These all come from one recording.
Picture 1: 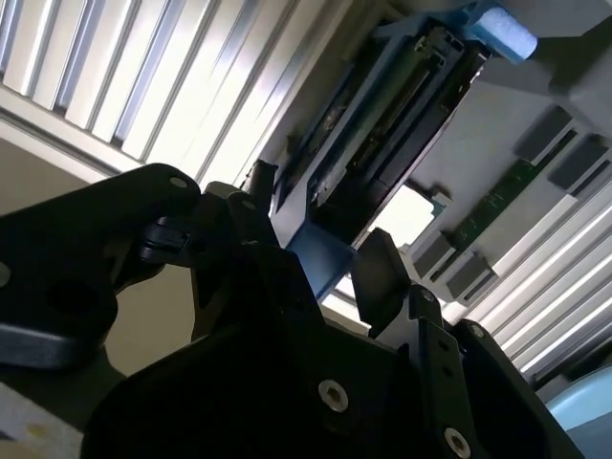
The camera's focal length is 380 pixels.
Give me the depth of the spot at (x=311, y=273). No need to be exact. Its depth is about 13 centimeters.
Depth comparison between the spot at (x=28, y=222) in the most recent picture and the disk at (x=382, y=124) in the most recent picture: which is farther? The disk at (x=382, y=124) in the most recent picture is the more distant one.
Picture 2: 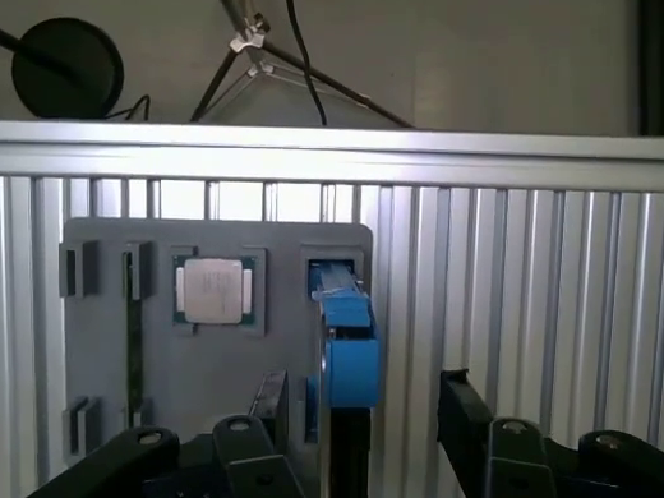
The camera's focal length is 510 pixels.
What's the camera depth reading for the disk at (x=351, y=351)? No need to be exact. Approximately 19 centimeters.
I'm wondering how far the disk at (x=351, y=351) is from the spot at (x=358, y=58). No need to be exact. approx 105 centimeters
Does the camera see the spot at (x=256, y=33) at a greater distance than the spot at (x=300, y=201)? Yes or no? Yes
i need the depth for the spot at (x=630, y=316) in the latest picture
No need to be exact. 36 centimeters, roughly.
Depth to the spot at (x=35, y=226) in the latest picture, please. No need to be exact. Around 34 centimeters.
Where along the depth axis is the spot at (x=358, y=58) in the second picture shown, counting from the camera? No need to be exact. The camera is 113 centimeters from the spot at (x=358, y=58) in the second picture shown.
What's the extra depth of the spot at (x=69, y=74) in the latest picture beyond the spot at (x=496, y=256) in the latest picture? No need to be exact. Depth difference is 75 centimeters.
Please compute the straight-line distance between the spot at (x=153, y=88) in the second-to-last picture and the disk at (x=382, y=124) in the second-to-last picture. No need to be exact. approx 19 centimeters
